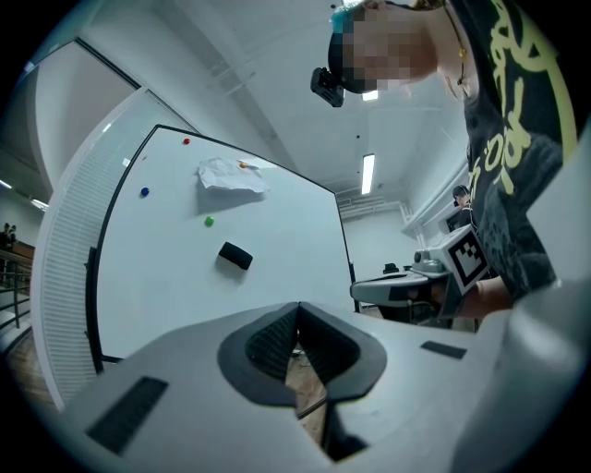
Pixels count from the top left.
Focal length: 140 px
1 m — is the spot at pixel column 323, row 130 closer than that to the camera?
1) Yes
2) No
2
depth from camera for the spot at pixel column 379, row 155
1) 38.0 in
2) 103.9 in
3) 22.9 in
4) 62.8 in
2
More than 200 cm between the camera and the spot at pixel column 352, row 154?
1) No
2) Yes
2
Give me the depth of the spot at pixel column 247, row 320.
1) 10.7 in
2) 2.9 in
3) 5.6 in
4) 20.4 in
2
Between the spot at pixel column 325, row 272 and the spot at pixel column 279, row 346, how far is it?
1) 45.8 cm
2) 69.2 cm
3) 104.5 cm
2
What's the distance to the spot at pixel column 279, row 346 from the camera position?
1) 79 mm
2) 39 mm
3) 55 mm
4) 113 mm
1
